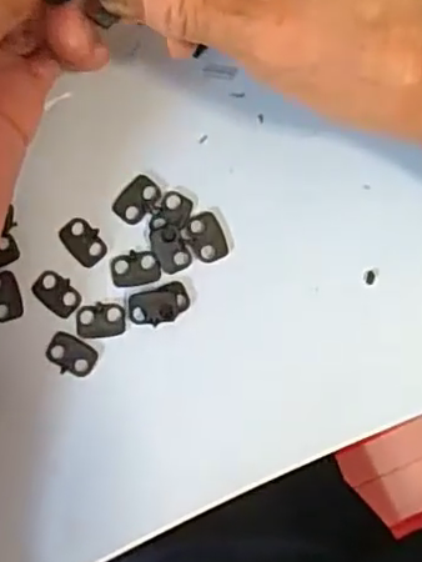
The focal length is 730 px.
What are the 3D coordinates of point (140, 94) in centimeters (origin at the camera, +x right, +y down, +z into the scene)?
(-2.7, -7.2, 27.9)

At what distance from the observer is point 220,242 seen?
275mm

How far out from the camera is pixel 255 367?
0.276 meters

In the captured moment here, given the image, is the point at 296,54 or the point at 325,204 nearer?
the point at 296,54

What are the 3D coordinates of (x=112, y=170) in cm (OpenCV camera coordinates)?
(-3.7, -4.2, 28.0)

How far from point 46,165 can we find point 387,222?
13.1 centimetres

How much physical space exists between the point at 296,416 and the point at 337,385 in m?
0.019

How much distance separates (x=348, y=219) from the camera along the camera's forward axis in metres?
0.271

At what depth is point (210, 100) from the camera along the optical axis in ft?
0.904

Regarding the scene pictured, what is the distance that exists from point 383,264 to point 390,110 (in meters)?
0.081

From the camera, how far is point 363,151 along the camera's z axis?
0.887ft

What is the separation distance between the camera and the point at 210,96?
276mm

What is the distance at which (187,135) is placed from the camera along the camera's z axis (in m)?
0.277

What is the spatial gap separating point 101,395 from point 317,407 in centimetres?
8.1

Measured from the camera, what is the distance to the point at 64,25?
223mm

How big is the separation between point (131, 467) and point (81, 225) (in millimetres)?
93

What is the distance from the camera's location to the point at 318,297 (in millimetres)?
274

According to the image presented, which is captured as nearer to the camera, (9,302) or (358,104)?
(358,104)

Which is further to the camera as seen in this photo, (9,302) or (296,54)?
(9,302)

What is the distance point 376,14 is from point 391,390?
0.138 meters

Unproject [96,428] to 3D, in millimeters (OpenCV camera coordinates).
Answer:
(-43, 55, 282)
